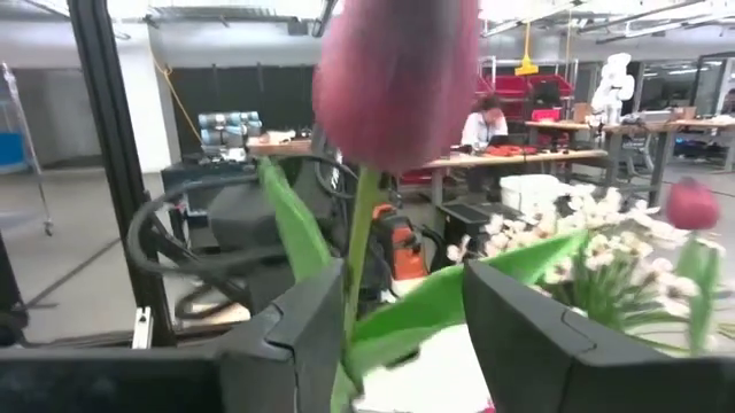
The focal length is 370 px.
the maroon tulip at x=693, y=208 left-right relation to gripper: right
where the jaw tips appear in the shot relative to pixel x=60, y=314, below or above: above
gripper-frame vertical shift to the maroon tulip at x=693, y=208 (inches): down by 2
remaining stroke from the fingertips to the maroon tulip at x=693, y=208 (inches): 8
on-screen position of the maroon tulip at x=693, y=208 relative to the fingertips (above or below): above
